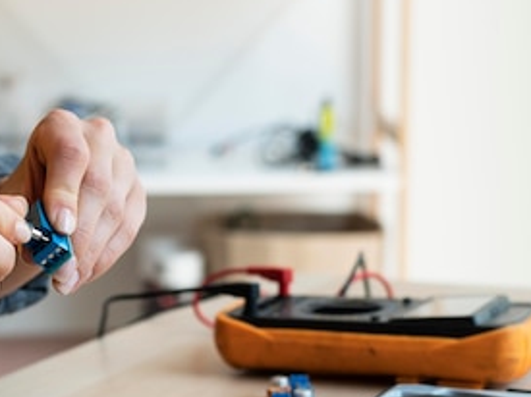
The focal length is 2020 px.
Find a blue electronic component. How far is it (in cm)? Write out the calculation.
Location: (47, 245)
Edge pixels: (33, 205), (56, 268)
Size in pixels = √((56 - 33)² + (268 - 205)²) = 67 px
True size ≈ 3.6 cm
Depth = focal length × true size / size in pixels = 2020 × 3.6 / 67 = 108.5 cm
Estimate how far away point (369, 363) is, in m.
1.191
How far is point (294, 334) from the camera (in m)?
1.211
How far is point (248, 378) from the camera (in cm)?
122.7
